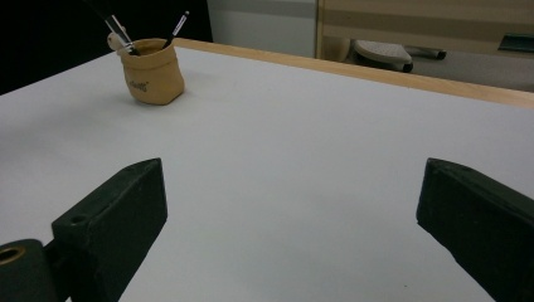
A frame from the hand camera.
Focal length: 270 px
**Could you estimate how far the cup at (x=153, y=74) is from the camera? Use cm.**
37.9 cm, roughly.

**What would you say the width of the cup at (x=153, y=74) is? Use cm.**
Maybe 7.9 cm.

